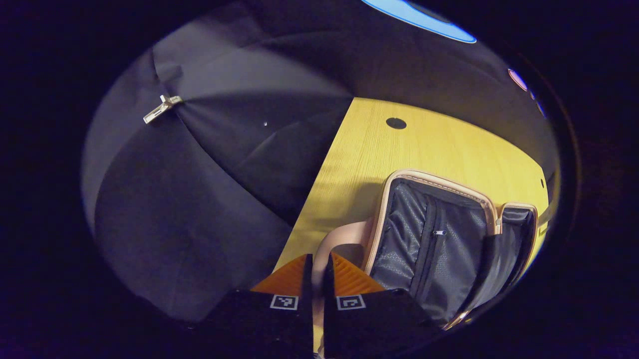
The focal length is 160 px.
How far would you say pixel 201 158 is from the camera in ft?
1.029

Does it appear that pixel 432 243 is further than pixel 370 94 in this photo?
No

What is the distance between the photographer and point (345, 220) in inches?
10.56

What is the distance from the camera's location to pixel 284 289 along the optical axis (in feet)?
0.253

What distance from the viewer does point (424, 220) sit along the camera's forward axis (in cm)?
19.1

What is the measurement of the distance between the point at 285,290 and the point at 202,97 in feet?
1.466

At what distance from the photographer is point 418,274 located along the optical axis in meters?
0.158

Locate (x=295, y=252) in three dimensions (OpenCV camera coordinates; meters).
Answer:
(-0.040, 0.136, 0.247)

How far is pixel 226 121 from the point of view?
0.339 metres

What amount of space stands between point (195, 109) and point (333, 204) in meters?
0.412

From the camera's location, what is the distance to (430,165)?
0.299 metres

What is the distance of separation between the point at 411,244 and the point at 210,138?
48.6cm

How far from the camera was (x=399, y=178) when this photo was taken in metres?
0.181

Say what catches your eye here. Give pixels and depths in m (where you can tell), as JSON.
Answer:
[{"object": "pink hard-shell suitcase", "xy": [394, 184]}, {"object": "wood-grain table", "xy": [359, 164], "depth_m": 0.328}, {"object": "open suitcase", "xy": [439, 244], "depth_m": 0.170}]

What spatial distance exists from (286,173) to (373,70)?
0.443 metres

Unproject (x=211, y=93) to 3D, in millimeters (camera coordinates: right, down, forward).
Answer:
(-264, -250, 268)

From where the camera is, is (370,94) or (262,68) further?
(370,94)

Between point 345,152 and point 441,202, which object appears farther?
point 345,152
